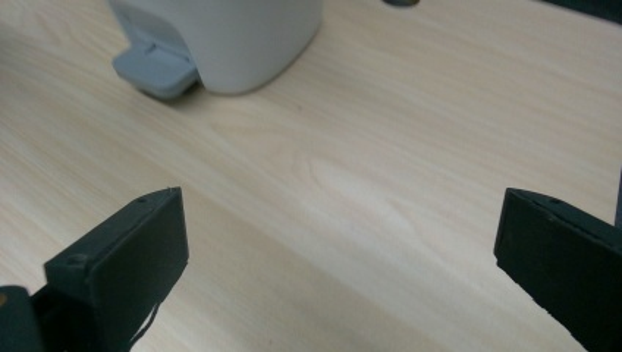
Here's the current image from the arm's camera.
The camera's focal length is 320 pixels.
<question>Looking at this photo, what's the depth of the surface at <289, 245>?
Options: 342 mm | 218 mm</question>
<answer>218 mm</answer>
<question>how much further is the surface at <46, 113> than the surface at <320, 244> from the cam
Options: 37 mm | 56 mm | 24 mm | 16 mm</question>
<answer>56 mm</answer>
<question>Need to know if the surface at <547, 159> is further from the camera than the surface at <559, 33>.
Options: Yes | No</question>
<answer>No</answer>
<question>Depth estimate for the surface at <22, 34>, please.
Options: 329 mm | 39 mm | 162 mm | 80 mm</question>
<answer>329 mm</answer>
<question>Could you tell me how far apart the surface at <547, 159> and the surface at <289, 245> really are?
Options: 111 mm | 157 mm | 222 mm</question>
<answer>222 mm</answer>
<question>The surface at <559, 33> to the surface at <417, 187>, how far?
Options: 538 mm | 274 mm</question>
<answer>274 mm</answer>
